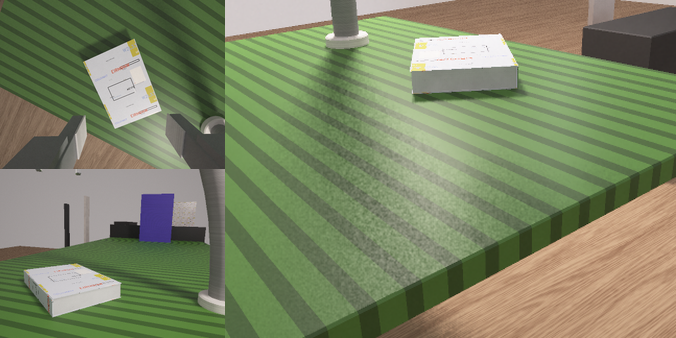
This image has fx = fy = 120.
How far from the camera would you say the book at <123, 84> is, in inches?
14.4 in
Taking depth into account, what's the distance between point <1, 42> and point <131, 30>, in inches?
15.7 in
Find the depth of point <131, 30>. Give it in inches.
14.4 in
Estimate the camera's range to point <0, 103>. Give it in inches.
44.6 in
Any idea how far point <19, 31> is from the book at <123, 84>, in inches?
13.8 in
which one is more distant point <1, 42> or point <16, 137>
Point <16, 137>
Point <185, 17> is less than 7 in from camera, true?
No
How far is point <19, 31> from where the picture was taken, in inches?
14.6 in
